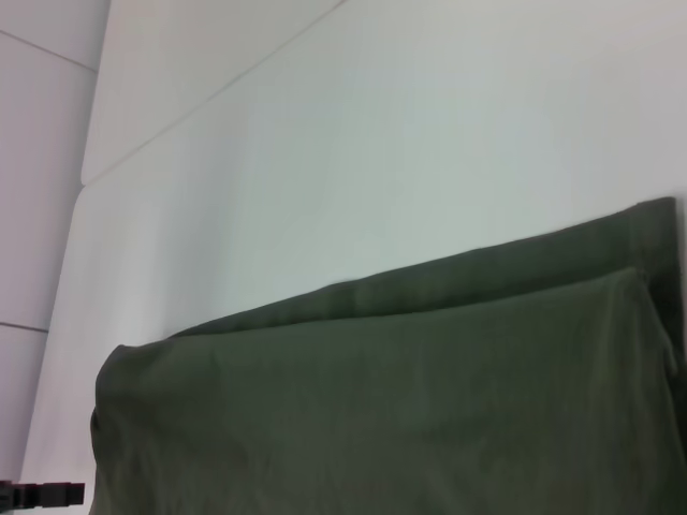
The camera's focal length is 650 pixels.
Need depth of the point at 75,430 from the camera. Roughly 0.718 m.
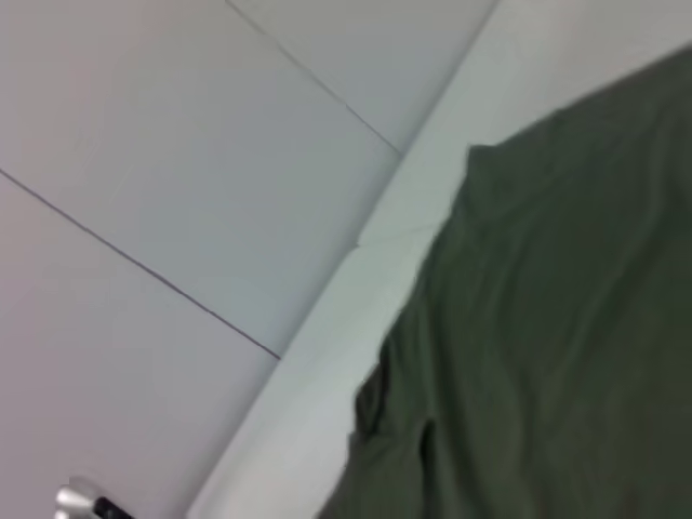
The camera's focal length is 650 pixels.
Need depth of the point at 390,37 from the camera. Roughly 1.101 m.
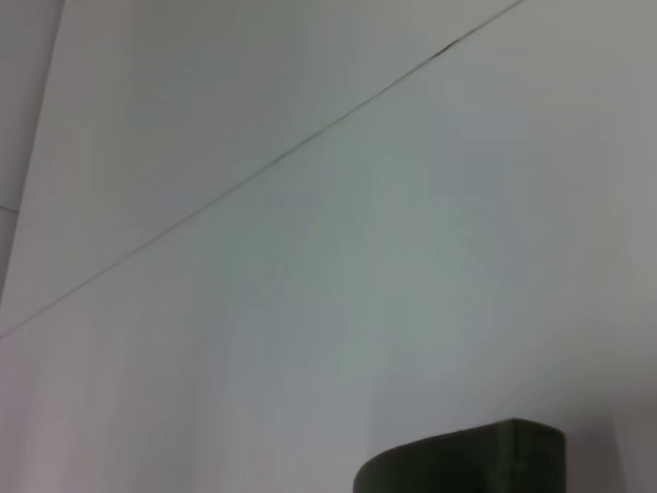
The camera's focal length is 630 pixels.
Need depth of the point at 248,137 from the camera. Roughly 0.491 m.
